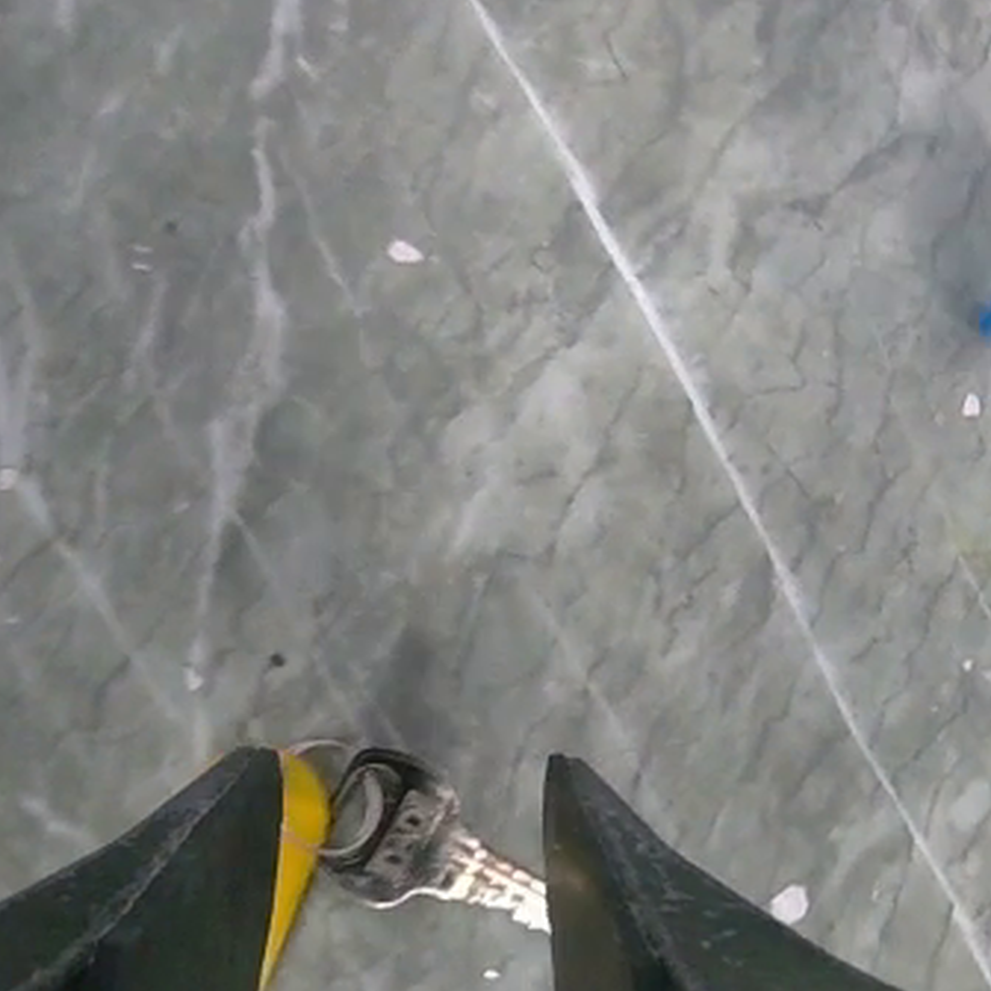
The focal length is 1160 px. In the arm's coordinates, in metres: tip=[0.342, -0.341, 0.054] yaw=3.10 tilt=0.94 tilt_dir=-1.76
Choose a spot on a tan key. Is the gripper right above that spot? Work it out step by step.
Tan key: at (373, 824)
Where the gripper would land: (418, 767)
Gap right in the image: about -0.007 m
Gap up in the image: about -0.009 m
Image right, in the arm's axes = (cos(yaw), sin(yaw)) = (cos(3.10), sin(3.10)) = (-0.999, 0.042)
Image up, in the arm's axes = (-sin(yaw), cos(yaw)) = (-0.042, -0.999)
Move = gap right * image right + gap up * image up = -0.007 * (-0.999, 0.042) + (-0.009) * (-0.042, -0.999) = (0.007, 0.009) m
Target = tip + move = (0.342, -0.341) + (0.007, 0.009) = (0.349, -0.332) m
Length of the move = sqrt(0.007^2 + 0.009^2) = 0.011 m
Lined up (within 0.02 m)? 0.011 < 0.02, so yes
